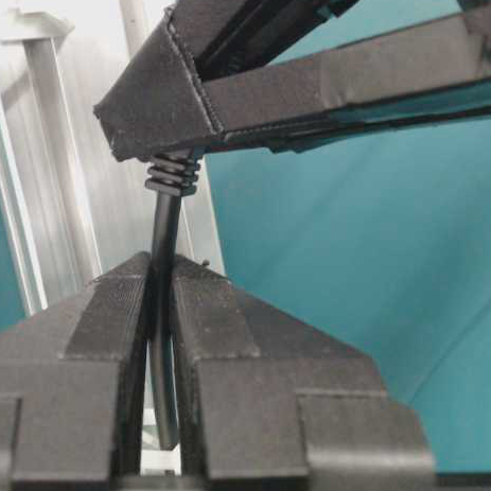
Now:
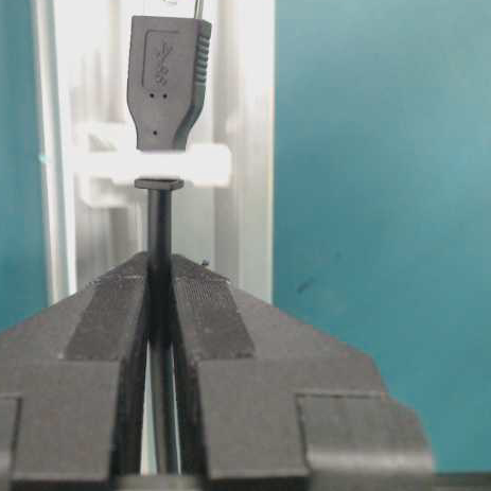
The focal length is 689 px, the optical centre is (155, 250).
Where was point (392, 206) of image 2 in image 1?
[305, 49]
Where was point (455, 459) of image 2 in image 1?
[417, 293]
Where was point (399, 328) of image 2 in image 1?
[335, 167]
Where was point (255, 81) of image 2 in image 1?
out of view
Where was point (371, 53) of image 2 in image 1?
out of view
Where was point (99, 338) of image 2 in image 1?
on the gripper
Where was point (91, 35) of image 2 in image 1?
out of view
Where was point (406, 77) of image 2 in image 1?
out of view
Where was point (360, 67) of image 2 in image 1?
out of view
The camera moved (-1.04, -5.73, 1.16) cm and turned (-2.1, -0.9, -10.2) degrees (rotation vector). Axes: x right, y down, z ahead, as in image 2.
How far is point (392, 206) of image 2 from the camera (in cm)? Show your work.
Same point in image 1: (305, 49)
Lens distortion: small
Without the rotation = (305, 49) rotated by (2.1, 0.9, 10.2) degrees = (354, 52)
Disparity in y = 52 − 206 = -154 px
Pixels from centre = 52 − 250 = -198 px
Depth = (focal length × move down − pixels from centre × move ahead) ÷ disparity = (689 × (-5.73) − (-198) × 1.16) ÷ (-154) = (-3947.97 − (-229.68)) ÷ (-154) = -3718.29 ÷ (-154) = 24.1 cm
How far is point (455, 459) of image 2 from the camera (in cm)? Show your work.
Same point in image 1: (417, 293)
Lens distortion: small
Without the rotation = (417, 293) rotated by (2.1, 0.9, 10.2) degrees = (419, 315)
Disparity in y = 315 − 459 = -144 px
Pixels from centre = 315 − 250 = 65 px
Depth = (focal length × move down − pixels from centre × move ahead) ÷ disparity = (689 × (-5.73) − 65 × 1.16) ÷ (-144) = (-3947.97 − 75.4) ÷ (-144) = -4023.37 ÷ (-144) = 27.9 cm
